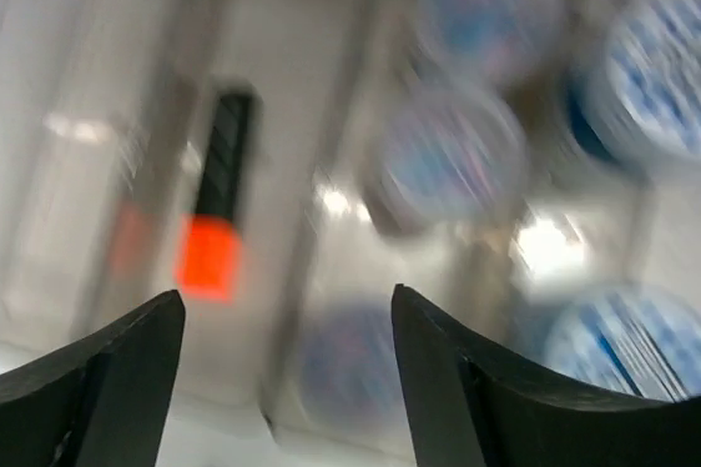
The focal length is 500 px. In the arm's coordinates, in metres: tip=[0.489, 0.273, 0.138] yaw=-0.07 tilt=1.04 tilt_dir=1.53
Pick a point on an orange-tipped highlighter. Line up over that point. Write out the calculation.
Orange-tipped highlighter: pixel (211, 249)
Going straight down, the gripper lands at: (306, 308)
Error right in the image ≈ -0.044 m
Error up in the image ≈ 0.028 m
Image right, in the arm's axes = (cos(yaw), sin(yaw)) = (cos(-0.07), sin(-0.07)) = (0.998, -0.070)
Image up, in the arm's axes = (-sin(yaw), cos(yaw)) = (0.070, 0.998)
Move = error right × image right + error up × image up = -0.044 × (0.998, -0.070) + 0.028 × (0.070, 0.998) = (-0.042, 0.031) m
New position = tip + move = (0.489, 0.273) + (-0.042, 0.031) = (0.447, 0.304) m
Length of the move = √((-0.042)² + 0.031²) = 0.052 m
Lined up to begin with (within 0.02 m)? 0.052 ≥ 0.02, so no
